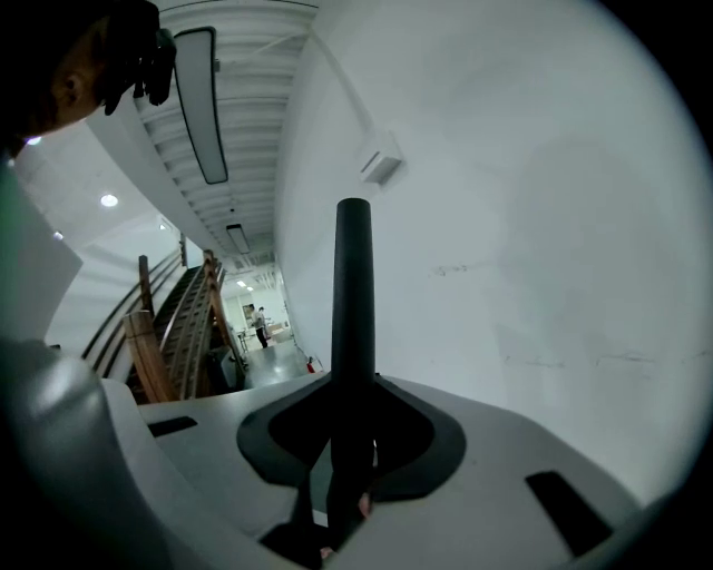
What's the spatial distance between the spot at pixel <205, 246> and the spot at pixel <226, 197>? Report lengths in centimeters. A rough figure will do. 115
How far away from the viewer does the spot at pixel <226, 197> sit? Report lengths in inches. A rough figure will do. 65
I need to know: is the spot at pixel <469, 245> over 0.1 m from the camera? yes
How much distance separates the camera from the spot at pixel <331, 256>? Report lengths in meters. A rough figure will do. 0.67
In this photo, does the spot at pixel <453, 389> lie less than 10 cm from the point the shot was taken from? no
